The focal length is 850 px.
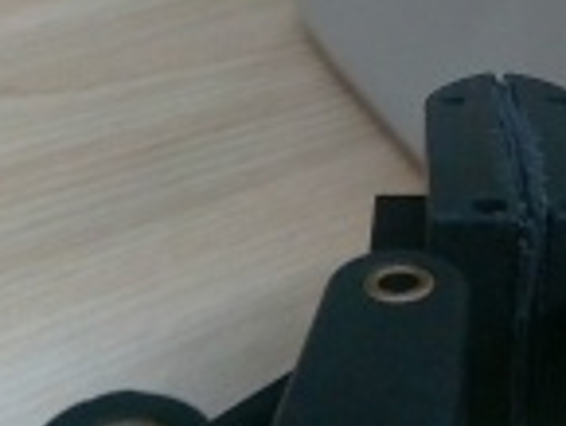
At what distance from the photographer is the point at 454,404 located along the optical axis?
0.197 ft

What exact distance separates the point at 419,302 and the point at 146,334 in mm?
105

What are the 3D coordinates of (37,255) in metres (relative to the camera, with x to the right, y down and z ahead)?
(-0.048, 0.008, 0.179)

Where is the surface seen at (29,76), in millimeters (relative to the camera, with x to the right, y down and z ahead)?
(-59, -33, 211)

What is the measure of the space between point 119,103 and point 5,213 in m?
0.04

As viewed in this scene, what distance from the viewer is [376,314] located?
0.231ft

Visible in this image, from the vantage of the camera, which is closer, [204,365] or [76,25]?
[204,365]

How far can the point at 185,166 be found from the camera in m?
0.19

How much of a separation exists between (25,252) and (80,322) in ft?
0.07

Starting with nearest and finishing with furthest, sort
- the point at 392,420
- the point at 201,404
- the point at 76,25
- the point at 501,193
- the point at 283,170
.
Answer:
the point at 392,420 < the point at 501,193 < the point at 201,404 < the point at 283,170 < the point at 76,25

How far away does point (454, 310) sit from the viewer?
0.228 ft

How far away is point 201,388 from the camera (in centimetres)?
16.2

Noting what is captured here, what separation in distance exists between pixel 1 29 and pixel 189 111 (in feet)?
0.18

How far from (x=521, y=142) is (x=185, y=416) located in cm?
4.5

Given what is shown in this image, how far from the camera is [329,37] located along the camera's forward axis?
0.665 feet

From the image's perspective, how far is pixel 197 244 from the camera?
18.1 centimetres

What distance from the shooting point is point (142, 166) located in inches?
7.65

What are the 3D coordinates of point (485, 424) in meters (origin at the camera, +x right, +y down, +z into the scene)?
(0.020, 0.021, 0.085)

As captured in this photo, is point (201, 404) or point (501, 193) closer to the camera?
point (501, 193)

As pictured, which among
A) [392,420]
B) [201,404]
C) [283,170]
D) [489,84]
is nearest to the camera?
[392,420]

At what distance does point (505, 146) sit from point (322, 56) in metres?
0.13

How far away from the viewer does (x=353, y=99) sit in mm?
208

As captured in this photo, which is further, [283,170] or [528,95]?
[283,170]
